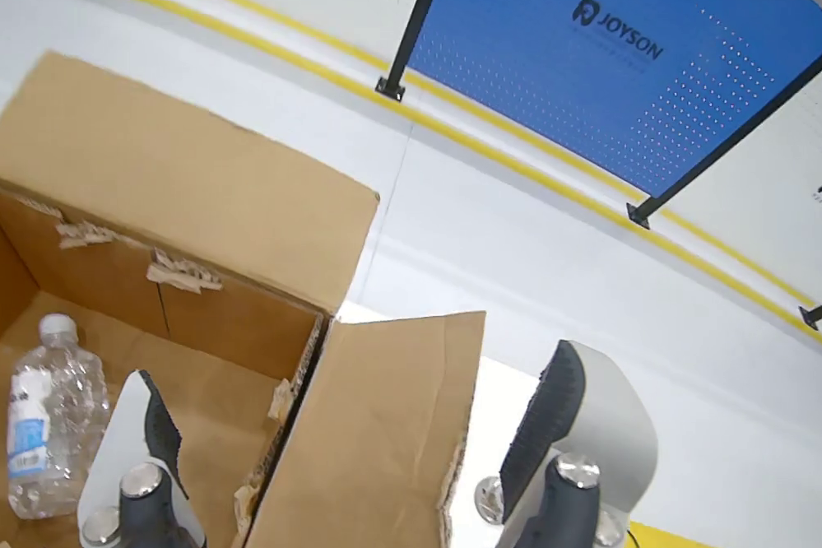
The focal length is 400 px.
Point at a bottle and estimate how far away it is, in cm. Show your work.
Location: (60, 401)
Opposite edges: (53, 516), (64, 315)
Apparent size = sqrt((64 - 53)^2 + (516 - 315)^2) = 201 px
Actual size ≈ 17.8 cm
Depth = focal length * actual size / apparent size = 400 * 17.8 / 201 = 35.4 cm
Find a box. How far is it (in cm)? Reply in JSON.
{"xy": [199, 249], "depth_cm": 30.7}
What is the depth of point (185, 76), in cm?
149.8
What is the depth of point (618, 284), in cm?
178.3
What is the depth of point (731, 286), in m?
2.159
